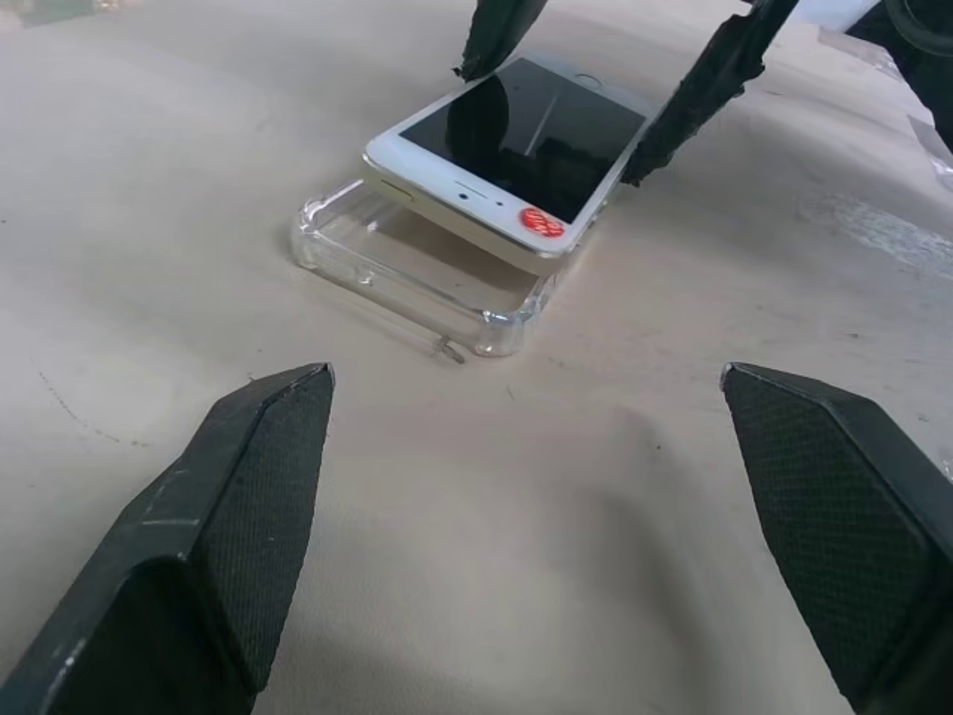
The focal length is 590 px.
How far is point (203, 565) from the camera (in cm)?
5.6
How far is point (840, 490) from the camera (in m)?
0.068
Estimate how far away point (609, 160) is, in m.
0.170
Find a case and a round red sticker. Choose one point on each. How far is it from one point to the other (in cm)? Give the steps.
Case: at (368, 245), depth ≈ 14.4 cm
Round red sticker: at (533, 219), depth ≈ 13.8 cm
Gap across the image ≈ 4.0 cm
Depth gap = 14.4 - 13.8 = 0.6 cm
Total distance = √(gap across the image² + depth gap²) = √(4.0² + 0.6²) = 4.0 cm
